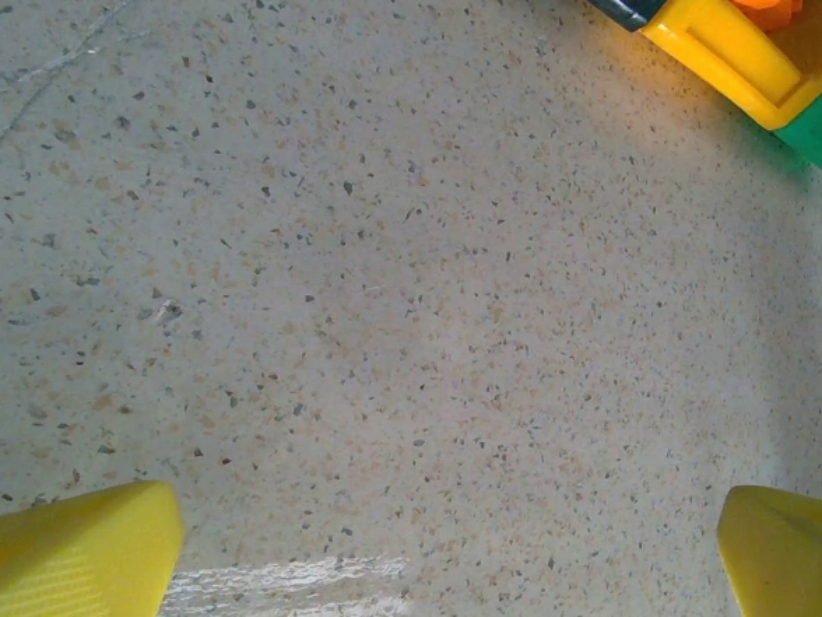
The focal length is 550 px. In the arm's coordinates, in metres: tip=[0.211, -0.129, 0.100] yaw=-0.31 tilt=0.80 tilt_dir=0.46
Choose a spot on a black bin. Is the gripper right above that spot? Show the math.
Black bin: at (628, 0)
Spot straight below the gripper: (273, 434)
Error right in the picture ≈ 0.124 m
Error up in the picture ≈ 0.163 m
Picture right, in the arm's axes = (cos(yaw), sin(yaw)) = (cos(-0.31), sin(-0.31)) = (0.952, -0.305)
Picture up, in the arm's axes = (-sin(yaw), cos(yaw)) = (0.305, 0.952)
Move = error right * picture right + error up * picture up = 0.124 * (0.952, -0.305) + 0.163 * (0.305, 0.952) = (0.168, 0.117) m
New position = tip + move = (0.211, -0.129) + (0.168, 0.117) = (0.379, -0.012) m
Length of the move = sqrt(0.168^2 + 0.117^2) = 0.205 m
Lined up (within 0.02 m)? 0.205 >= 0.02, so no
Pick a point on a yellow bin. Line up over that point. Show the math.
Yellow bin: at (773, 73)
Spot straight below the gripper: (273, 434)
Error right in the picture ≈ 0.226 m
Error up in the picture ≈ 0.159 m
Picture right, in the arm's axes = (cos(yaw), sin(yaw)) = (cos(-0.31), sin(-0.31)) = (0.952, -0.305)
Picture up, in the arm's axes = (-sin(yaw), cos(yaw)) = (0.305, 0.952)
Move = error right * picture right + error up * picture up = 0.226 * (0.952, -0.305) + 0.159 * (0.305, 0.952) = (0.264, 0.082) m
New position = tip + move = (0.211, -0.129) + (0.264, 0.082) = (0.475, -0.047) m
Length of the move = sqrt(0.264^2 + 0.082^2) = 0.276 m
Lined up to begin with (within 0.02 m)? 0.276 >= 0.02, so no
